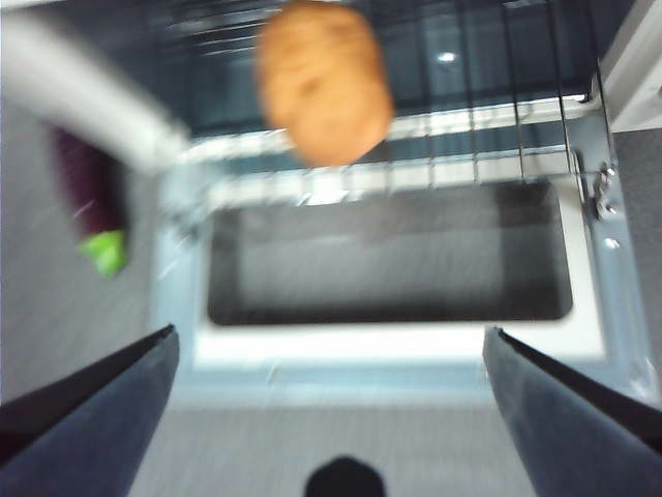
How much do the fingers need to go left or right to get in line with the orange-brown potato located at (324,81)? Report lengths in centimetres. 0.6 to the left
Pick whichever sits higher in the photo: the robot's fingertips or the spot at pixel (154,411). the robot's fingertips
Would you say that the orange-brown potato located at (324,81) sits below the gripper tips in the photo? no
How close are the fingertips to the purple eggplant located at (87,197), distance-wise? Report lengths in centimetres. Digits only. 27.9
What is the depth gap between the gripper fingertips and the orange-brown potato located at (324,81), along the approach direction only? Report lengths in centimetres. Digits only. 10.6
